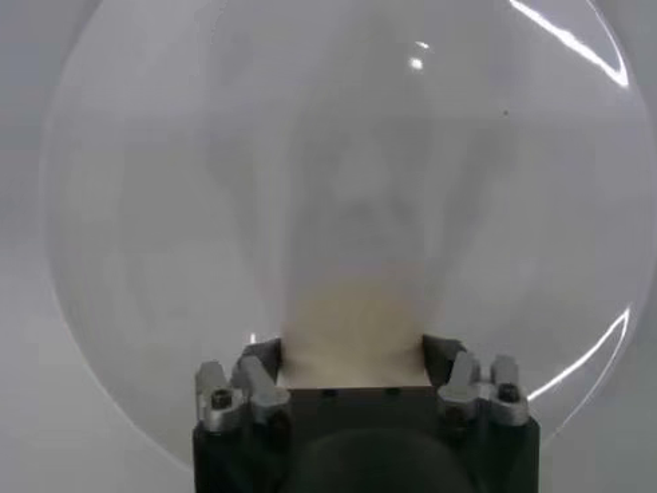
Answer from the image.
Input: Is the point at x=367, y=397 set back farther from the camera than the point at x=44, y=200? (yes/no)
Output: no
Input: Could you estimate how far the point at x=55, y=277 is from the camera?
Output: about 8.7 inches
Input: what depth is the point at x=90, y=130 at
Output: about 8.9 inches
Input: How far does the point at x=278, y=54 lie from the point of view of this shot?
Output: about 9.6 inches
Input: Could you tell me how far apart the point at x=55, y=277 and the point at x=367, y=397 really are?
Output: about 6.5 inches
